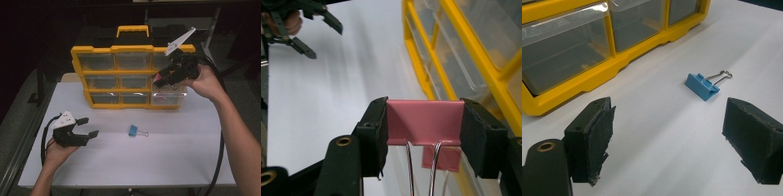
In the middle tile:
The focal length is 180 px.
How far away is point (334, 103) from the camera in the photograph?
0.383 meters

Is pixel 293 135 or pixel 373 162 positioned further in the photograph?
pixel 293 135

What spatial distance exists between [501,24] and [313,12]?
30.7cm

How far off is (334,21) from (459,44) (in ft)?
0.783

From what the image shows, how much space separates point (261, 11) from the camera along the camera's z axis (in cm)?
29.0

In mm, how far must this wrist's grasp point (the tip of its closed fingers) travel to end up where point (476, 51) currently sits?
86

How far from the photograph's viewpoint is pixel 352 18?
49.5 cm

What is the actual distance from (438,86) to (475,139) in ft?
0.652

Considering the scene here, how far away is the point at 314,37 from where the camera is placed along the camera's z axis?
471 millimetres

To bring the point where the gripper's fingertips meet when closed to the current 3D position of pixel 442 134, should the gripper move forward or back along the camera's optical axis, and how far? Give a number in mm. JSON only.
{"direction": "back", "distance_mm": 19}

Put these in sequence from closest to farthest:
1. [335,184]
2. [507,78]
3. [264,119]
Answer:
1. [335,184]
2. [507,78]
3. [264,119]

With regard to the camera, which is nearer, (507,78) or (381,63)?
(507,78)

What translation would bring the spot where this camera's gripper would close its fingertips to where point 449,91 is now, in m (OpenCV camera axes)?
(0.063, -0.015, 0.129)

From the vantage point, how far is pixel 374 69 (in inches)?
16.34

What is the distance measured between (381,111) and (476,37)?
12.6 cm

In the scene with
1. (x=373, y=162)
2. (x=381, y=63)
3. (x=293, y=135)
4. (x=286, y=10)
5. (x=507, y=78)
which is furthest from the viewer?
(x=381, y=63)

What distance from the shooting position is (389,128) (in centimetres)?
9.5

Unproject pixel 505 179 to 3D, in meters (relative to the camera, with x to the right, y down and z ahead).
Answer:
(0.043, 0.031, 0.063)

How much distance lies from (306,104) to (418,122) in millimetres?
348

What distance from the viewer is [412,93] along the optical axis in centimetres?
37.9

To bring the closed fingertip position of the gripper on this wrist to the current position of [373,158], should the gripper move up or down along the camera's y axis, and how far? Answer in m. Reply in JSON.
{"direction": "down", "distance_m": 0.018}

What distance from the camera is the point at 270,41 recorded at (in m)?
0.289

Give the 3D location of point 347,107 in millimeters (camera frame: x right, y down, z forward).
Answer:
(-89, 19, 376)

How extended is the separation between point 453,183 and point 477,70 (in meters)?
0.221

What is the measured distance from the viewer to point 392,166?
316 mm

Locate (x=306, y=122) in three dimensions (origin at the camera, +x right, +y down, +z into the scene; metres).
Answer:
(-0.167, 0.049, 0.366)

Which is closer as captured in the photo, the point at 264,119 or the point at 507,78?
the point at 507,78
